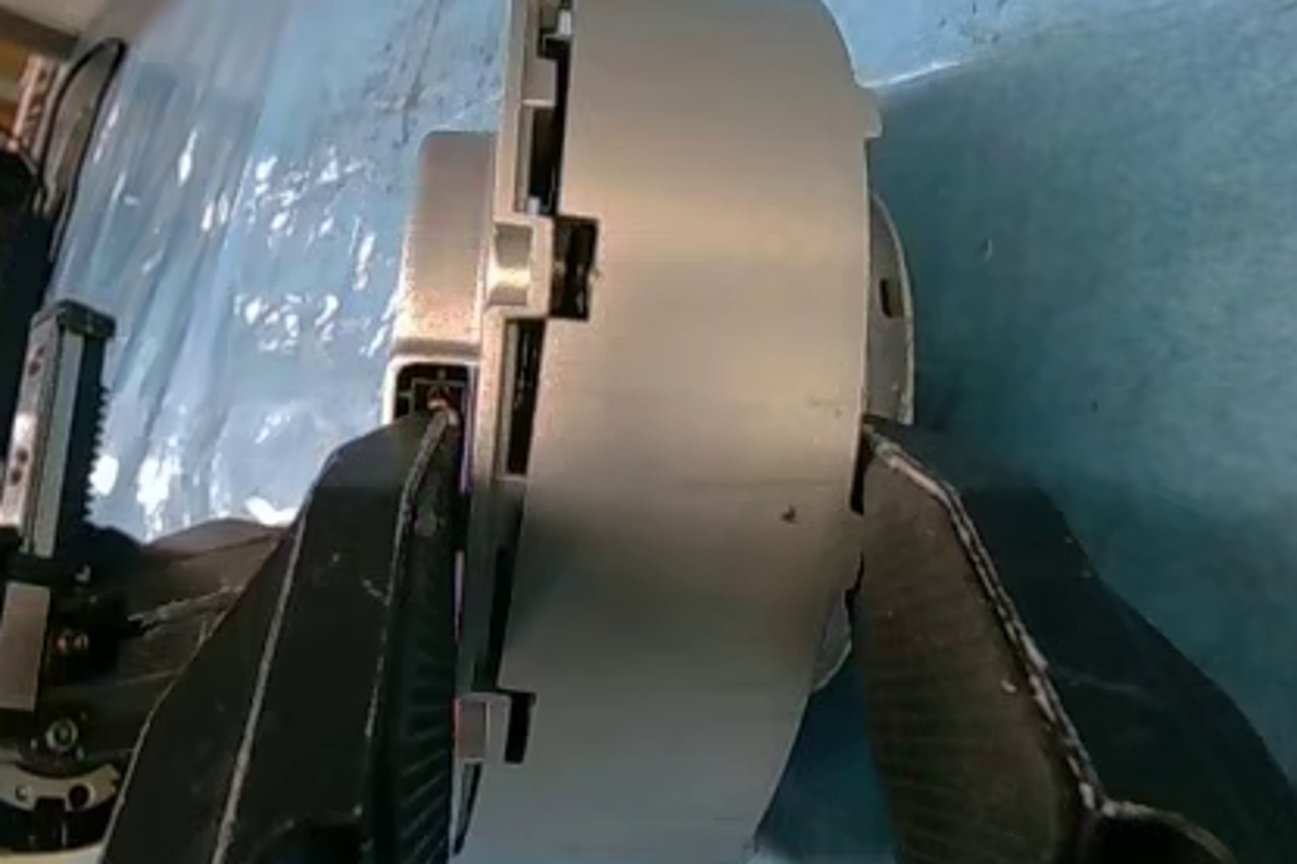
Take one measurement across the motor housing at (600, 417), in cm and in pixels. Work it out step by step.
True size ≈ 3.7 cm
Edges: (391, 383), (858, 461)
Size in the image = sqrt((858 - 391)^2 + (461 - 383)^2) = 473 px
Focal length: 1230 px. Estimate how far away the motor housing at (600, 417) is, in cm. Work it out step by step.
Depth = focal length * true size / size in the image = 1230 * 3.7 / 473 = 9.6 cm
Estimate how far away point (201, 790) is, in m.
0.063
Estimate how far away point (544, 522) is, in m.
0.093
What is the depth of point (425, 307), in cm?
10.2
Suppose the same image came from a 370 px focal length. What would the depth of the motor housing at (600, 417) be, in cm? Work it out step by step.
Depth = focal length * true size / size in the image = 370 * 3.7 / 473 = 2.9 cm
